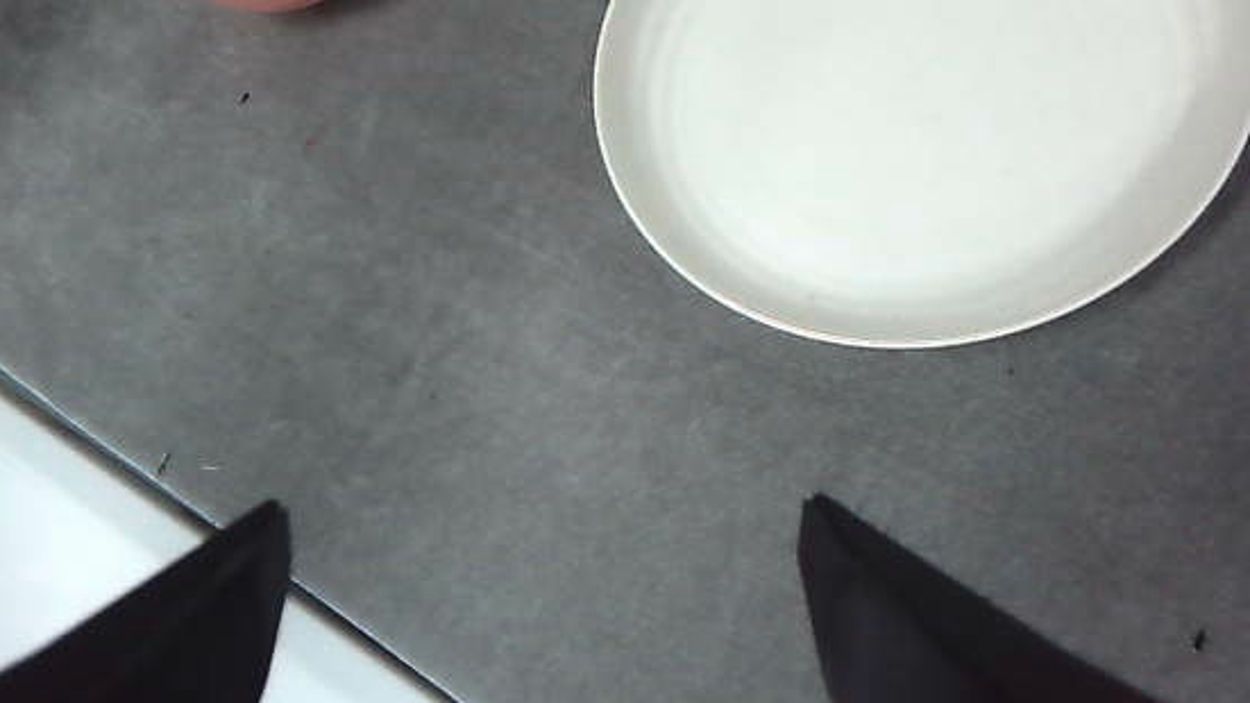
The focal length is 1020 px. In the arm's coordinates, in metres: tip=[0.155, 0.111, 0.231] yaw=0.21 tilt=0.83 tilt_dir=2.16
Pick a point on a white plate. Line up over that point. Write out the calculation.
White plate: at (924, 57)
Spot straight below the gripper: (803, 639)
Offset right in the picture ≈ 0.057 m
Offset up in the picture ≈ 0.188 m
Picture right, in the arm's axes = (cos(yaw), sin(yaw)) = (cos(0.21), sin(0.21)) = (0.978, 0.208)
Picture up, in the arm's axes = (-sin(yaw), cos(yaw)) = (-0.208, 0.978)
Move = offset right * picture right + offset up * picture up = 0.057 * (0.978, 0.208) + 0.188 * (-0.208, 0.978) = (0.017, 0.196) m
New position = tip + move = (0.155, 0.111) + (0.017, 0.196) = (0.172, 0.307) m
Length of the move = sqrt(0.017^2 + 0.196^2) = 0.197 m
Lined up to begin with (within 0.02 m)? 0.197 >= 0.02, so no
